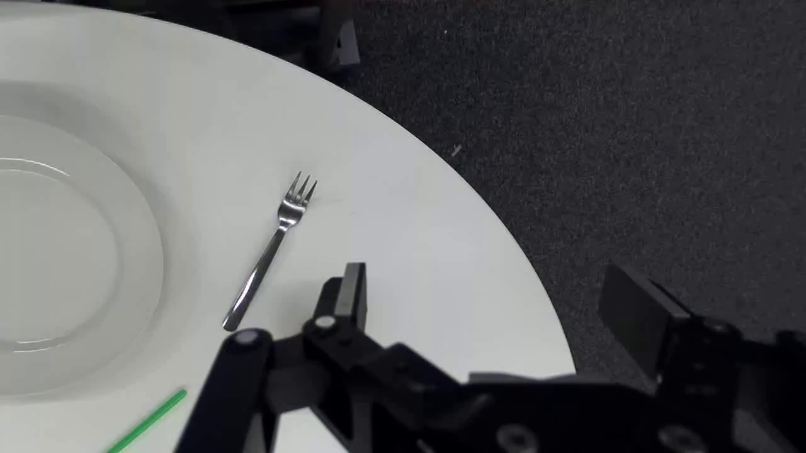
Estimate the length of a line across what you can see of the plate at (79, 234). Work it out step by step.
True size ≈ 22.6 cm
Edges: (81, 139), (81, 377)
Size in the image = 377 - 139 = 238 px
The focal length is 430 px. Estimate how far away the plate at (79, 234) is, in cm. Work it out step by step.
Distance = focal length · true size / size in the image = 430 · 22.6 / 238 = 40.8 cm
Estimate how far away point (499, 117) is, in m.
1.352
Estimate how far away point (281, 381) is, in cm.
10.4
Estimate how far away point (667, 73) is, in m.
1.463
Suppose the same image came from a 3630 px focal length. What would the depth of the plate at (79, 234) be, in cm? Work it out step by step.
Distance = focal length · true size / size in the image = 3630 · 22.6 / 238 = 344.7 cm
